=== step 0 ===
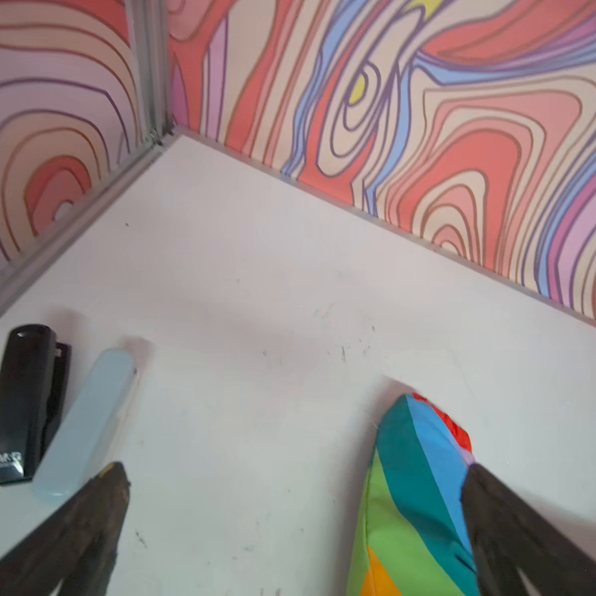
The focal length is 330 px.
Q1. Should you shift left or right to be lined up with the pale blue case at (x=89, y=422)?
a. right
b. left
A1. b

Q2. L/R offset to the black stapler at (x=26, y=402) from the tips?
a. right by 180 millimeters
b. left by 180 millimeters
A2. b

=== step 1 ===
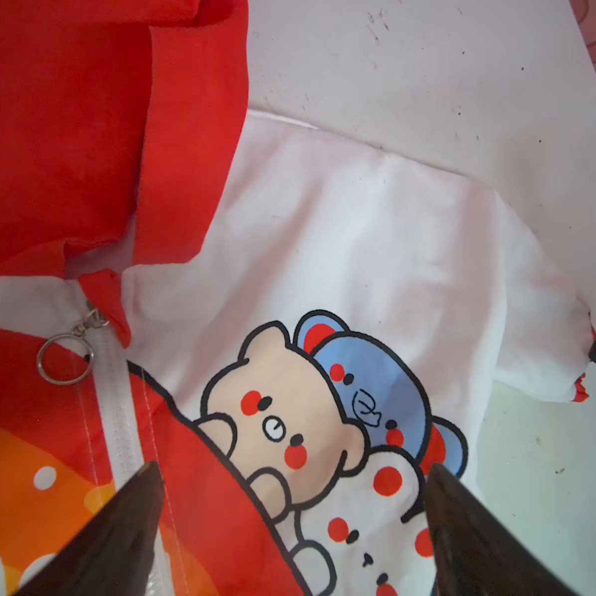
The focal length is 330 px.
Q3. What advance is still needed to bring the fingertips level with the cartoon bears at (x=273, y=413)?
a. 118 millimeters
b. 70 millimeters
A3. b

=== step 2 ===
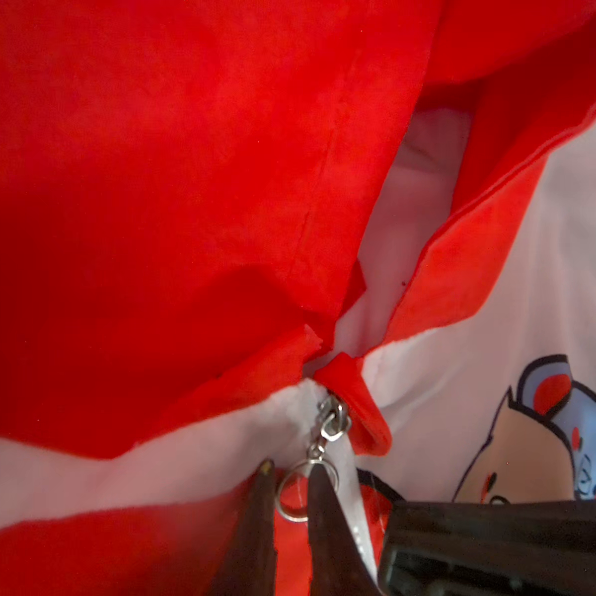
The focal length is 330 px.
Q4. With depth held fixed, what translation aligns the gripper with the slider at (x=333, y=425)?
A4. Right by 15 millimeters / up by 4 millimeters.

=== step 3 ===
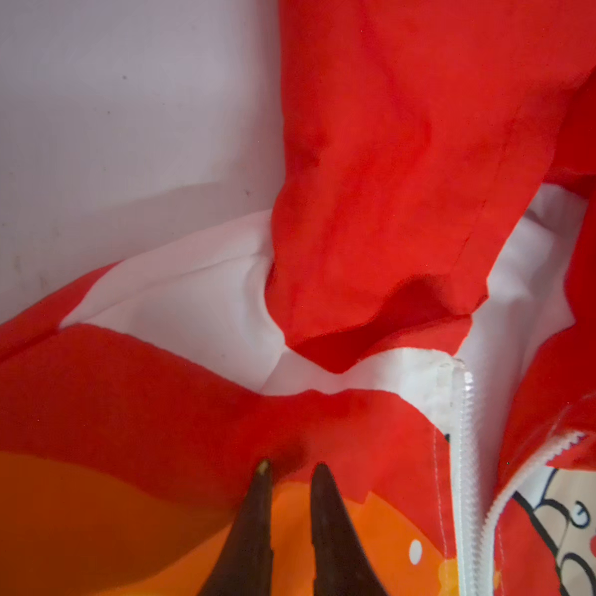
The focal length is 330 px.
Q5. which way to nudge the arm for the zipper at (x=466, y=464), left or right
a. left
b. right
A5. b

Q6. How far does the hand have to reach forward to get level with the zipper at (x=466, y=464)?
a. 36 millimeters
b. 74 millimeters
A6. a

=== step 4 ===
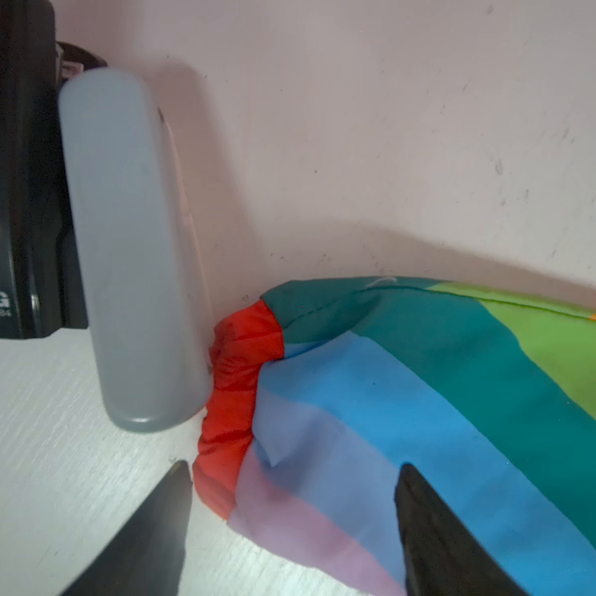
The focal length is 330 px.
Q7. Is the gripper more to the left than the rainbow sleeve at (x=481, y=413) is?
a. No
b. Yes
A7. b

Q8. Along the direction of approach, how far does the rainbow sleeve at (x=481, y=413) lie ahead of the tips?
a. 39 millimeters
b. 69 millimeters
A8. a

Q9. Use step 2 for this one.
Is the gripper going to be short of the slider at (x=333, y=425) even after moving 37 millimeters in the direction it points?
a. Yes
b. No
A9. b

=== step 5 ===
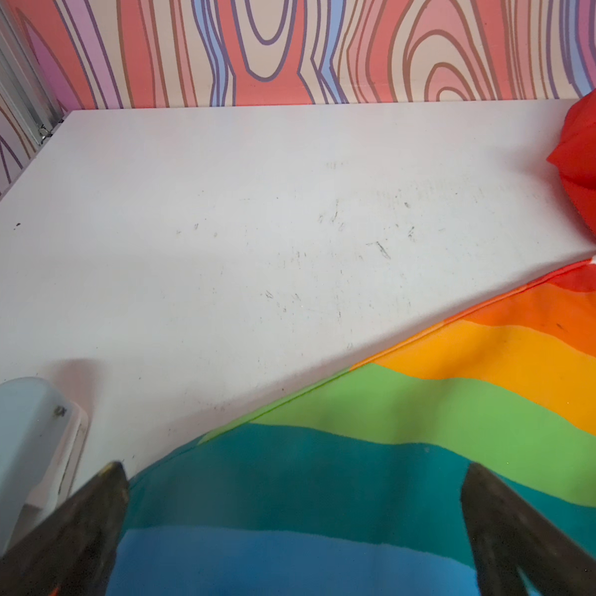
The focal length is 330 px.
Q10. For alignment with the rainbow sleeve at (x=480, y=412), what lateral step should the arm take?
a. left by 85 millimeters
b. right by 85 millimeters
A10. b

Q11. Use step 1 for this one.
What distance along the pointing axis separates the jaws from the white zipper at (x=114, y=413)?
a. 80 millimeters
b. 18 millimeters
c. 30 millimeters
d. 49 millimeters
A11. d

